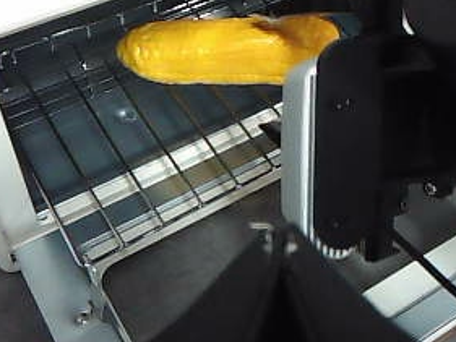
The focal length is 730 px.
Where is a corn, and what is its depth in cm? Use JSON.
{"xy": [226, 51], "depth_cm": 39.2}
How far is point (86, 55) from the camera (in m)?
0.454
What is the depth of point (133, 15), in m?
0.465
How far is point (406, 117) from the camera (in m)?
0.254
